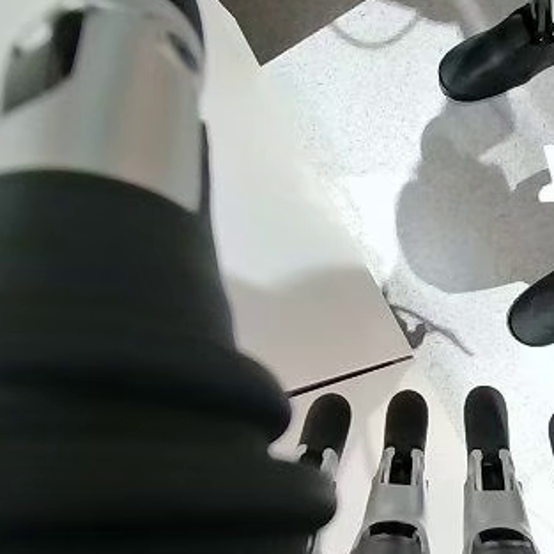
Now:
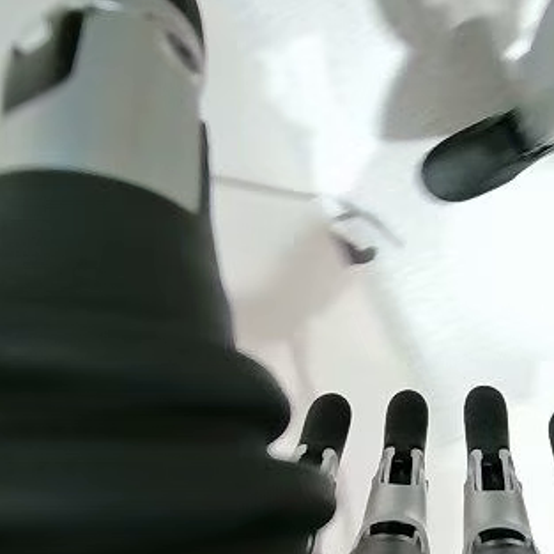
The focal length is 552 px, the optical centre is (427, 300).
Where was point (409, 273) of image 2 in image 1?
hidden
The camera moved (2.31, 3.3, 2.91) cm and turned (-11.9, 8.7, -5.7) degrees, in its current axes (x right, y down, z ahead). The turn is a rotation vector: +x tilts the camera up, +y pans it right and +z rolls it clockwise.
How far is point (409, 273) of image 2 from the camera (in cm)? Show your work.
Same point in image 1: hidden, so can't triangulate
Depth by eye ~ 56.9 cm
